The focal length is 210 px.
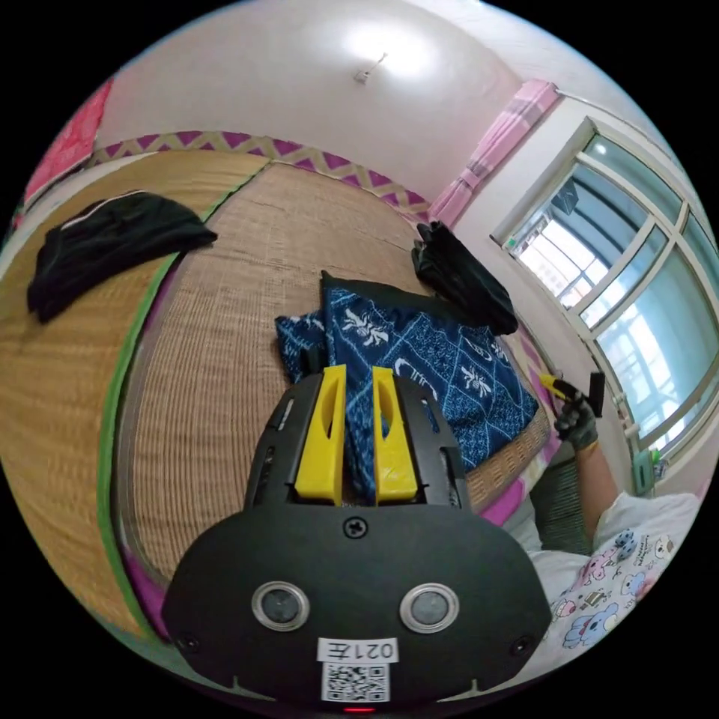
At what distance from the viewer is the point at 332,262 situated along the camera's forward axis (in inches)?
19.70

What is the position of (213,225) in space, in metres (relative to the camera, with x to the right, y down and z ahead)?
(-0.362, -0.341, 0.365)

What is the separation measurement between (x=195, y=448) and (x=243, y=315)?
204mm

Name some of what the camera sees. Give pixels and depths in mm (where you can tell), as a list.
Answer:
- woven mat [224,337]: 257 mm
- blue patterned long sleeve [434,352]
- window [636,300]

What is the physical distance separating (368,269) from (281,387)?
449mm

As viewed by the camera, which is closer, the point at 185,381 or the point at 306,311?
the point at 185,381

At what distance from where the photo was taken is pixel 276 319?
0.30 m

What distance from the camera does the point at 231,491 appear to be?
167mm

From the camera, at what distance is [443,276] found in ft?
2.19

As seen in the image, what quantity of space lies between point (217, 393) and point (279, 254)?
0.35 meters

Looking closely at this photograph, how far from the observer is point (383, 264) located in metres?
0.63

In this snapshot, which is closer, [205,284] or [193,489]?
[193,489]

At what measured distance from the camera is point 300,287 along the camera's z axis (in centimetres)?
38.9

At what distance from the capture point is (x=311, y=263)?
0.45 meters

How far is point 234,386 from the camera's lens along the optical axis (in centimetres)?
23.2

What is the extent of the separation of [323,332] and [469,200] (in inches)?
90.68

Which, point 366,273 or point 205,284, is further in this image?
point 366,273

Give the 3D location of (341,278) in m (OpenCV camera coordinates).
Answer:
(-0.051, -0.210, 0.474)
